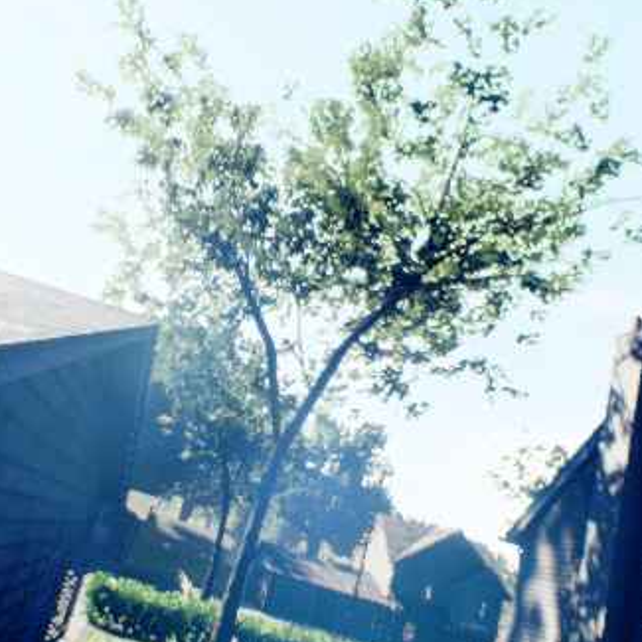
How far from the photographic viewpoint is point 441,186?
22.9m

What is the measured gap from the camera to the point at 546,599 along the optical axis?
55.3 feet

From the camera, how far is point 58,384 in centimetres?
578

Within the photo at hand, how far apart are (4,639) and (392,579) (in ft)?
166

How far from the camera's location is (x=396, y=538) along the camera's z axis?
56.4 m

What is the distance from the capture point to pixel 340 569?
5505 centimetres

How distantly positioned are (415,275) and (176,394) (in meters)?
9.95

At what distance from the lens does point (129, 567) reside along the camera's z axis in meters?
54.1

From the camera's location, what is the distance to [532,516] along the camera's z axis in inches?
717

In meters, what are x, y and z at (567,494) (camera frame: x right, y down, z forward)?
(6.66, 4.86, 17.76)

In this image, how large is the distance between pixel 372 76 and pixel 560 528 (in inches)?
547

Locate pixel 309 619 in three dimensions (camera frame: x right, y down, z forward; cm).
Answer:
(-102, 2479, 4987)

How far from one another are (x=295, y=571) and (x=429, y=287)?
35.6 m

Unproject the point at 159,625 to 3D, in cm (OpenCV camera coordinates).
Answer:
(-648, 1220, 2339)

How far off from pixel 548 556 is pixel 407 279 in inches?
383

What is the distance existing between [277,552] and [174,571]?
1487 centimetres

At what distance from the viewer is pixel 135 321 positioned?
6.46 metres

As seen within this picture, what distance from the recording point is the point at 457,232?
2277 centimetres
